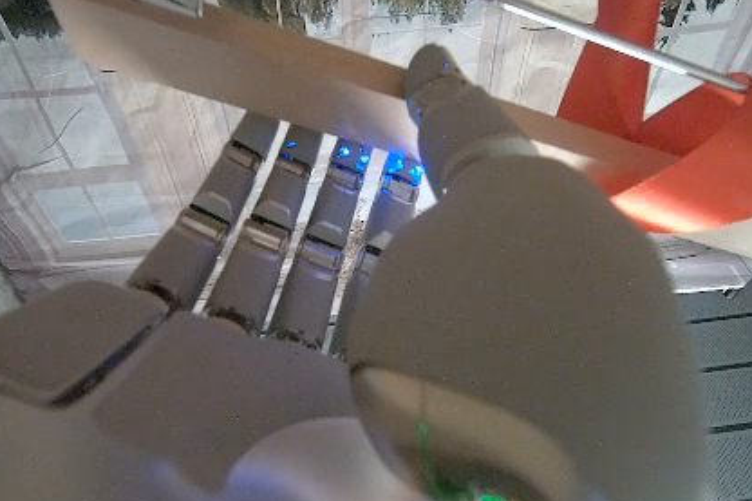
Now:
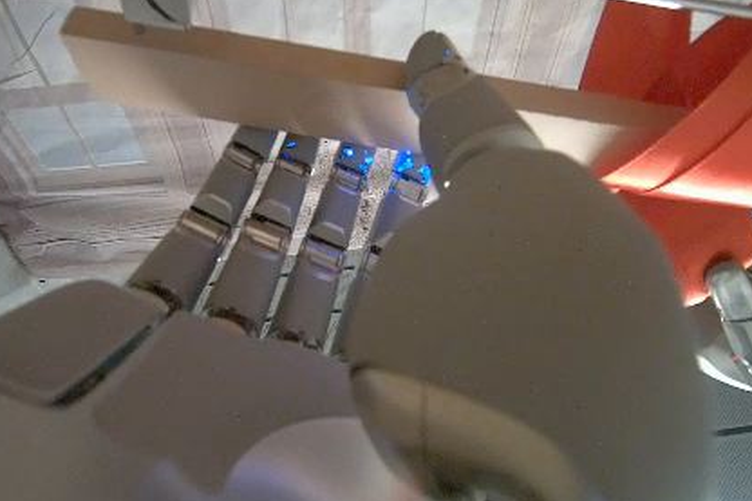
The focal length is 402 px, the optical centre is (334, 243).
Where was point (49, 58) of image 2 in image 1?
[76, 146]
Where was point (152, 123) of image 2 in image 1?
[167, 200]
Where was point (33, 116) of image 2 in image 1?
[57, 195]
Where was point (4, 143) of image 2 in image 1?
[29, 219]
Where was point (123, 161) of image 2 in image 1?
[138, 234]
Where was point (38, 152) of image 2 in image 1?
[60, 227]
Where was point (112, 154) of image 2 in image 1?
[129, 227]
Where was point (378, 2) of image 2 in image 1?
hidden
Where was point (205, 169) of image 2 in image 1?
hidden
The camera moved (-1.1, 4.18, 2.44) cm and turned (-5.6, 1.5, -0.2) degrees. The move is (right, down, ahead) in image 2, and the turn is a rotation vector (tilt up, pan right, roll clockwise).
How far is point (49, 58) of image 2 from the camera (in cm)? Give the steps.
In image 1: (76, 146)
Lens distortion: small, but non-square pixels can throw off triangulation
Depth by eye ≈ 55.9 cm
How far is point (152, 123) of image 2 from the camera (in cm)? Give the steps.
In image 1: (167, 200)
Lens distortion: small, but non-square pixels can throw off triangulation
Depth by eye ≈ 64.2 cm
